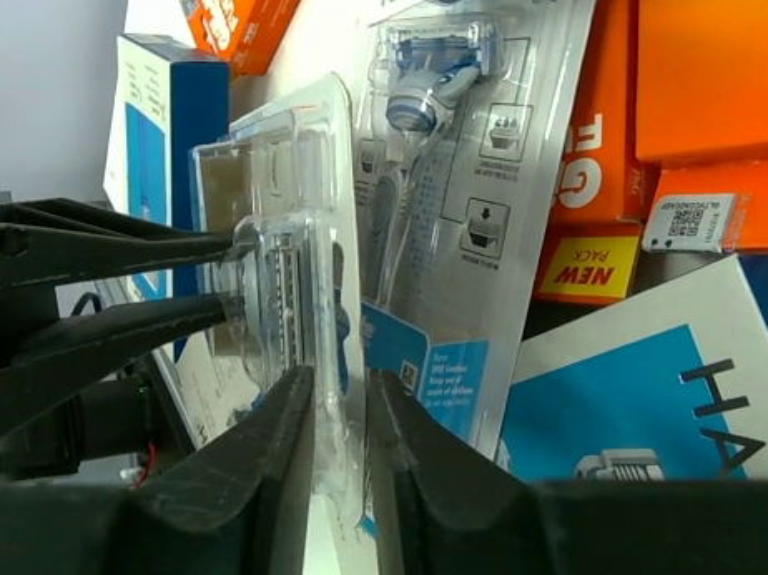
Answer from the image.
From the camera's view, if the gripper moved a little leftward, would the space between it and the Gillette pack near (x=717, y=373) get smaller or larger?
larger
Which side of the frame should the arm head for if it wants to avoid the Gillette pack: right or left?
left
